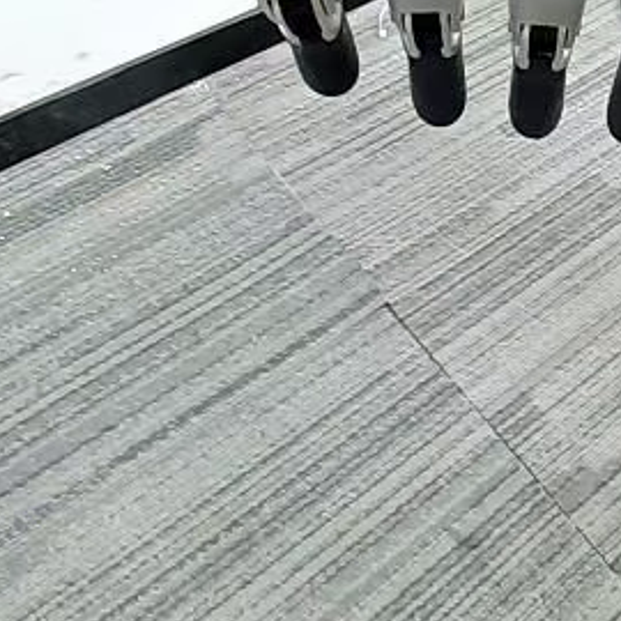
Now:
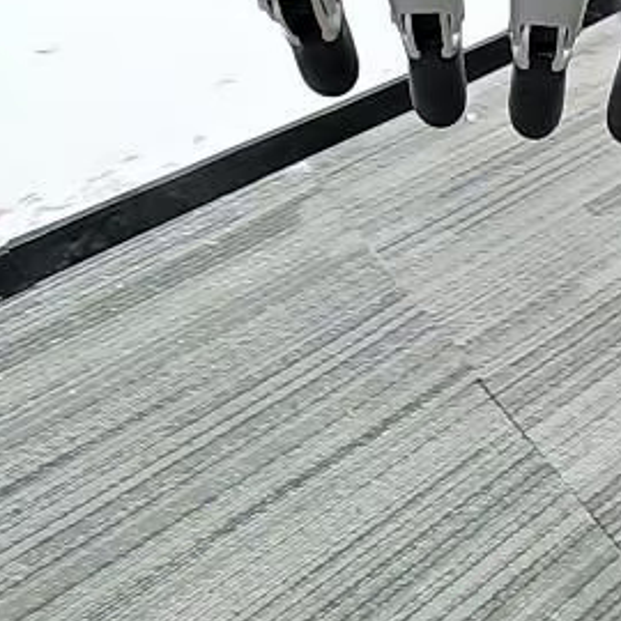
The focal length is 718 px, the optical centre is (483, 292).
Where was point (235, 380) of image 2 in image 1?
[133, 309]
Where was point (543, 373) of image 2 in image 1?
[452, 296]
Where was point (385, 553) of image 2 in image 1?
[289, 473]
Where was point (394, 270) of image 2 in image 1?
[300, 194]
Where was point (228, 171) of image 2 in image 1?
[120, 90]
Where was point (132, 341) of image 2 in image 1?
[23, 271]
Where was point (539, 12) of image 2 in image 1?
on the gripper
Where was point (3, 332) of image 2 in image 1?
out of view
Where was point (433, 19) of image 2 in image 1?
on the gripper
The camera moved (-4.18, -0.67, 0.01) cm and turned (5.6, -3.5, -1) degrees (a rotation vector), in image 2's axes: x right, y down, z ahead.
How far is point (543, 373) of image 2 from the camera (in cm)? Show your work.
In image 1: (452, 296)
Lens distortion: small
With the camera's turn undone = (452, 296) rotated by (-5.6, 3.5, 1) degrees = (495, 366)
Disparity in x = 495 - 543 = -48 px
Pixels from centre = 495 - 483 = 12 px
Depth = (focal length * move right - pixels from centre * move ahead) / disparity = (718 * (-4.18) - 12 * 0.01) / (-48) = (-3001.24 - 0.12) / (-48) = -3001.36 / (-48) = 62.5 cm
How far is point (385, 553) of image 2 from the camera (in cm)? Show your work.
In image 1: (289, 473)
Lens distortion: small
With the camera's turn undone = (289, 473) rotated by (-5.6, 3.5, 1) degrees = (327, 543)
Disparity in x = 327 - 385 = -58 px
Pixels from centre = 327 - 483 = -156 px
Depth = (focal length * move right - pixels from centre * move ahead) / disparity = (718 * (-4.18) - (-156) * 0.01) / (-58) = (-3001.24 - (-1.56)) / (-58) = -2999.68 / (-58) = 51.7 cm
